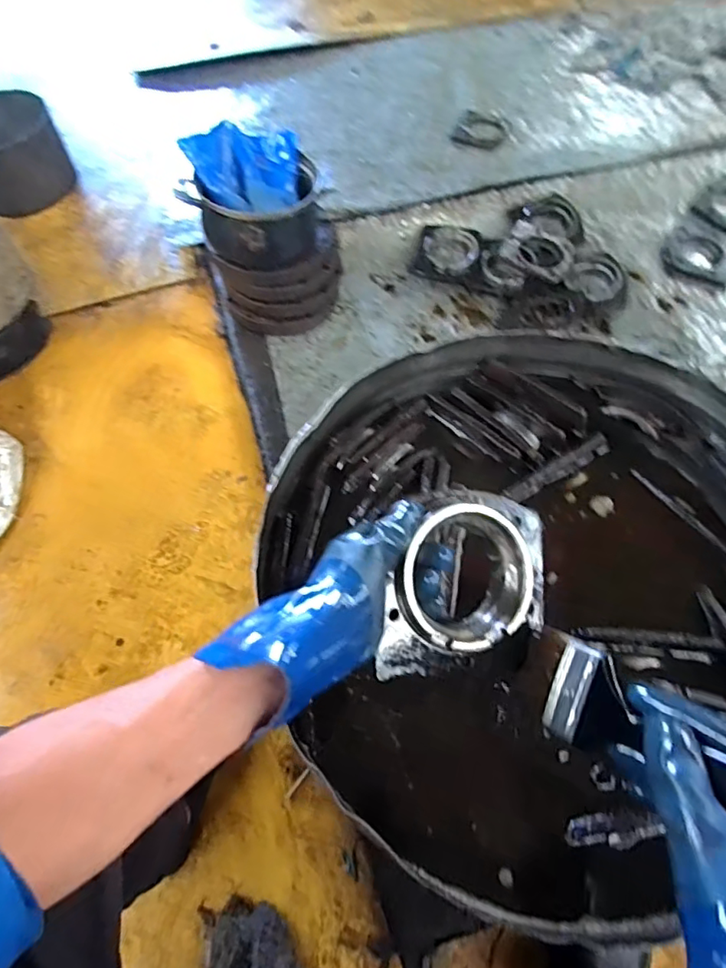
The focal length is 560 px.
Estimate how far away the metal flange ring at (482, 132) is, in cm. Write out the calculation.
Opposite edges: (454, 126), (508, 137)
Real size ≈ 15.7 cm
Apparent size = √((508 - 454)² + (137 - 126)²) = 55 px
Distance = focal length × real size / apparent size = 560 × 15.7 / 55 = 159.9 cm
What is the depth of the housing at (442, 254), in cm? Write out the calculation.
Opposite edges: (412, 254), (482, 254)
Real size ≈ 16.0 cm
Apparent size = 482 - 412 = 70 px
Distance = focal length × real size / apparent size = 560 × 16.0 / 70 = 128.0 cm
